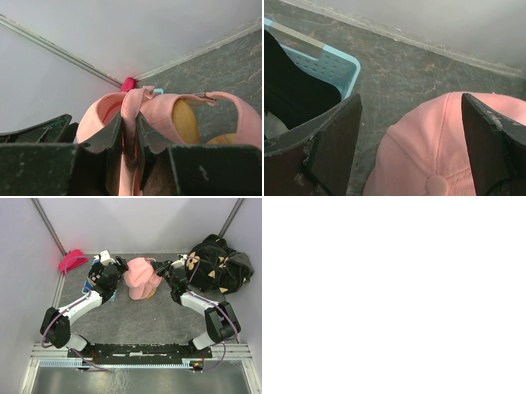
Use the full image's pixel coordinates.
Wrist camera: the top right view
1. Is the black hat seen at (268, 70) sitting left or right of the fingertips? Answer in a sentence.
To center on the black hat seen at (268, 70), the arm must translate left.
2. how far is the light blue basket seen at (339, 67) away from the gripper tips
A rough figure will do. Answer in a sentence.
The light blue basket seen at (339, 67) lies roughly 260 millimetres from the fingertips.
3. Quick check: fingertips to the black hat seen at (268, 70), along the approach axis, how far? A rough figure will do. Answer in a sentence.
Measured along the approach axis, the fingertips are short of the black hat seen at (268, 70) by 123 millimetres.
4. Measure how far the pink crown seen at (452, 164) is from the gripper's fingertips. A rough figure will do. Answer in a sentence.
From the end effector fingertips to the pink crown seen at (452, 164) it is 69 millimetres.
